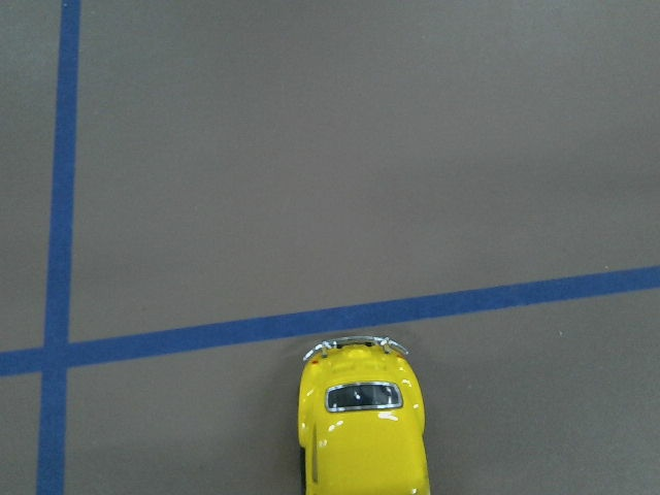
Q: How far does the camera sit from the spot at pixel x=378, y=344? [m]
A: 0.192 meters.
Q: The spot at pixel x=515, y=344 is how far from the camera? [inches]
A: 7.9 inches.
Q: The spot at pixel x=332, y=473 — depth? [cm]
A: 15.3 centimeters.
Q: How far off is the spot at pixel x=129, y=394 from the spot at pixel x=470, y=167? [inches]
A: 7.2 inches.
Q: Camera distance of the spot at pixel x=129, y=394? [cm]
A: 19.1 centimeters.
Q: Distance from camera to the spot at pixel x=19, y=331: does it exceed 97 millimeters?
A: Yes.
